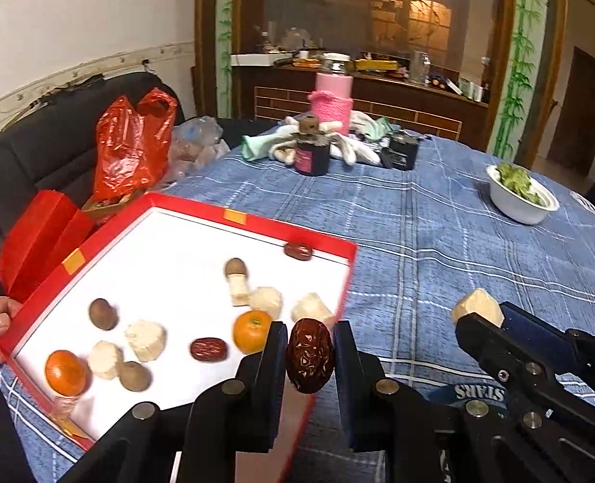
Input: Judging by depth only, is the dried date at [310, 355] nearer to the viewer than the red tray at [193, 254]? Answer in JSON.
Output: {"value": true}
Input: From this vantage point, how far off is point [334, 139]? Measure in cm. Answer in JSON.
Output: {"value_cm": 45.1}
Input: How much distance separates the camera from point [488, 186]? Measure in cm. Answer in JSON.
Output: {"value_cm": 49.6}
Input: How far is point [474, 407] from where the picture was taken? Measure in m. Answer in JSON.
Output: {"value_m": 0.061}
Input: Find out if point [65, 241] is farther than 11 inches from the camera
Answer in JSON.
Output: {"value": true}
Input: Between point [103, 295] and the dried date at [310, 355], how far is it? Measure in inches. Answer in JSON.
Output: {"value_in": 9.1}
